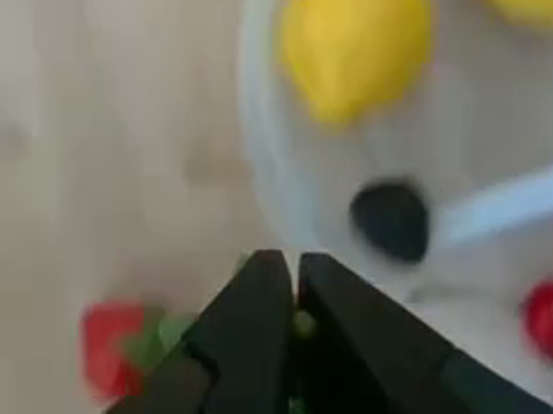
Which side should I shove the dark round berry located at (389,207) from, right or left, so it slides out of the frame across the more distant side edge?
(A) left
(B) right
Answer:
(B)
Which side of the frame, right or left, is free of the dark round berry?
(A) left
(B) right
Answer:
(A)
